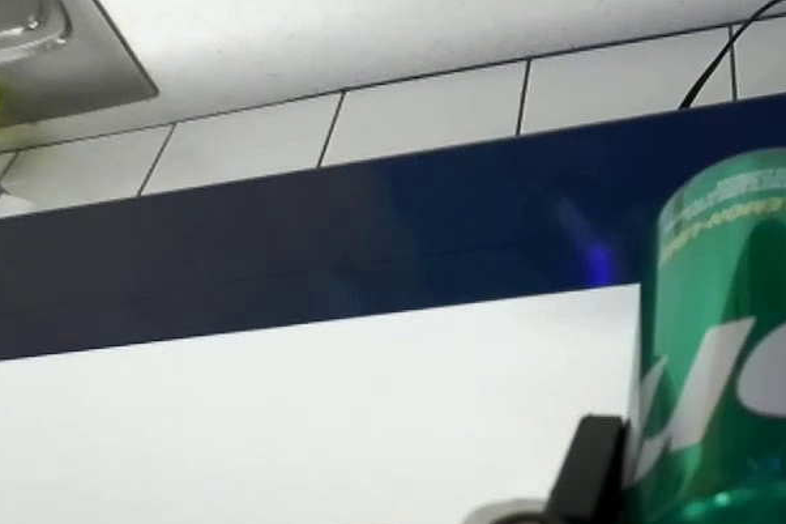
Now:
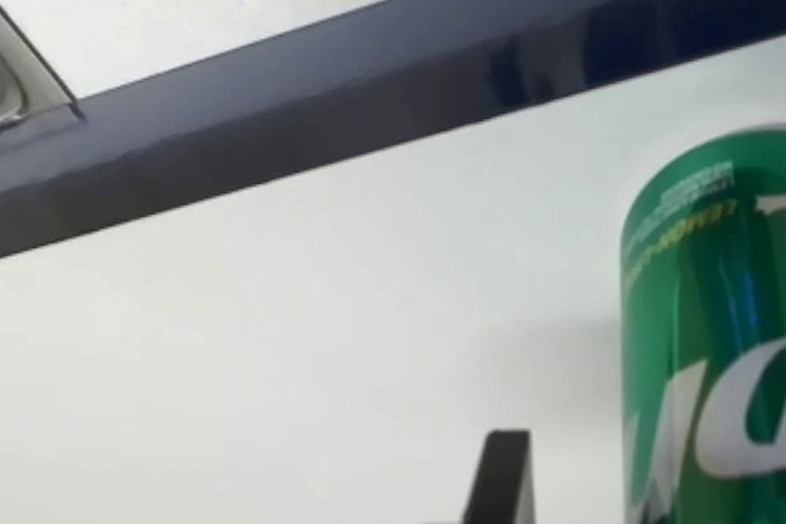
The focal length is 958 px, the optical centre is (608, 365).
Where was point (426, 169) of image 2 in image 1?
[535, 315]
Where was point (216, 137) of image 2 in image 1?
[372, 259]
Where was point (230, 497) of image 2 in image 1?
[335, 499]
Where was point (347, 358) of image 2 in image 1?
[450, 421]
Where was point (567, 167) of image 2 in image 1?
[636, 324]
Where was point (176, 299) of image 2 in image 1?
[331, 374]
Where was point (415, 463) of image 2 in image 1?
[484, 491]
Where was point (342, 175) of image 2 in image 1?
[474, 314]
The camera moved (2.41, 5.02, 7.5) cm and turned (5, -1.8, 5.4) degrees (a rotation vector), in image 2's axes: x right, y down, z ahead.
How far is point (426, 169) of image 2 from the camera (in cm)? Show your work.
In image 1: (535, 315)
Lens distortion: small
With the camera's turn undone = (535, 315) rotated by (-5, 1.8, -5.4) degrees = (565, 404)
Shift in y = 404 − 169 = 235 px
Pixels from centre = 404 − 365 = 39 px
Depth = (focal length × move down − pixels from centre × move ahead) ÷ shift = (958 × 5.02 − 39 × 7.5) ÷ 235 = (4809.16 − 292.5) ÷ 235 = 4516.66 ÷ 235 = 19.2 cm
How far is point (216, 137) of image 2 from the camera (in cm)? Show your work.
In image 1: (372, 259)
Lens distortion: small
With the camera's turn undone = (372, 259) rotated by (-5, 1.8, -5.4) degrees = (400, 364)
Shift in y = 364 − 137 = 227 px
Pixels from centre = 364 − 365 = -1 px
Depth = (focal length × move down − pixels from centre × move ahead) ÷ shift = (958 × 5.02 − (-1) × 7.5) ÷ 227 = (4809.16 − (-7.5)) ÷ 227 = 4816.66 ÷ 227 = 21.2 cm
